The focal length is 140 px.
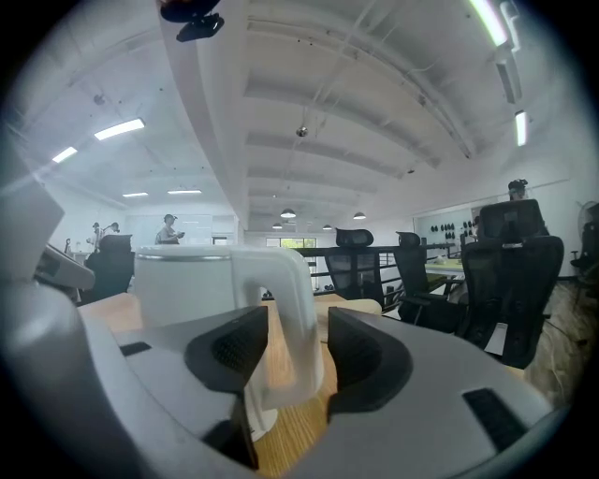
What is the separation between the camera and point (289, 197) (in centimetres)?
606.6

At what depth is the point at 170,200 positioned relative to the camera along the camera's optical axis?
426.5 centimetres

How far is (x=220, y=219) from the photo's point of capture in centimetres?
509.6

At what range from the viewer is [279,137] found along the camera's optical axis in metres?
3.06

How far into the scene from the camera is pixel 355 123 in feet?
8.21

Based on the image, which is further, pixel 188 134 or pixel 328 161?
pixel 328 161

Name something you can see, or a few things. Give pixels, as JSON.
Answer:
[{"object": "kettle handle", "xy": [298, 309]}]

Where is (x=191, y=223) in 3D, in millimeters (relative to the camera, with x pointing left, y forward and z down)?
(4181, 4654, -486)

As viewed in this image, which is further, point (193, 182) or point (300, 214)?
point (300, 214)

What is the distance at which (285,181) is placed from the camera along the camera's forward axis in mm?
4920

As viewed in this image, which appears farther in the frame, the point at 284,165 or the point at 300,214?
the point at 300,214

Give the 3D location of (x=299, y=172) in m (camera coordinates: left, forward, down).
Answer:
(0.030, 4.668, -2.199)

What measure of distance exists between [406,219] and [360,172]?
8.250ft

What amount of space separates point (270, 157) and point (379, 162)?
3.44 meters

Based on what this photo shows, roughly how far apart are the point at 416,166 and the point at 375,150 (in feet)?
6.26

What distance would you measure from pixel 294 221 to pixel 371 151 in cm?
434.8

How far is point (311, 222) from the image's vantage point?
265.28 inches

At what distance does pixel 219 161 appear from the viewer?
5.302ft
